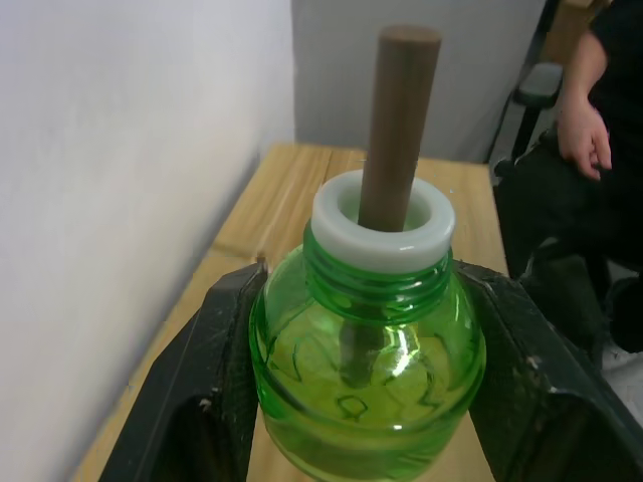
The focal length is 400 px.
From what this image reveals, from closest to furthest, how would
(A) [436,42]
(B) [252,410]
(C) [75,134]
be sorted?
(A) [436,42] < (B) [252,410] < (C) [75,134]

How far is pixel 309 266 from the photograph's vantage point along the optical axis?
6.7 centimetres

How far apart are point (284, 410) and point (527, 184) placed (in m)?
0.943

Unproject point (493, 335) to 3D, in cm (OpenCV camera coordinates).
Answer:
(3.1, 1.7, 6.9)

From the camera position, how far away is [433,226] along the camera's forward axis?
0.061 metres

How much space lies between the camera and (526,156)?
884 mm

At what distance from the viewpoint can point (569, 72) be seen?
82.7cm

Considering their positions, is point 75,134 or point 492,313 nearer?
point 492,313

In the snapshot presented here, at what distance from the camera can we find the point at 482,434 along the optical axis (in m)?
0.073

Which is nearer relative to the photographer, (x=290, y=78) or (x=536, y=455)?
(x=536, y=455)

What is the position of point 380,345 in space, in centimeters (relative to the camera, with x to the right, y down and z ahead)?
(1.0, 1.7, 6.5)

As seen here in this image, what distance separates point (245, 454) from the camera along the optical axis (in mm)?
69

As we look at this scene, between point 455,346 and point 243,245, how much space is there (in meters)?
0.347

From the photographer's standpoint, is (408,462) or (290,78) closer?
(408,462)

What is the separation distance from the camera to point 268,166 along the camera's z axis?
1.714ft

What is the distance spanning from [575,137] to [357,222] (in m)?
0.927

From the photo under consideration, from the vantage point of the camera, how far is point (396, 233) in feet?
0.197

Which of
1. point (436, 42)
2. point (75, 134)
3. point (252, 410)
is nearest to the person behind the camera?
point (436, 42)

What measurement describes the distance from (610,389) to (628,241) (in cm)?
97.8

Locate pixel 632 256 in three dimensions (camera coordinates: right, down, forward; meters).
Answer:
(0.672, 0.036, 0.830)

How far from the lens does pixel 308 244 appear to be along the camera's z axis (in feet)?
0.218

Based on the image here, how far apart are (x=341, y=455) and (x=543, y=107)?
97.1 centimetres
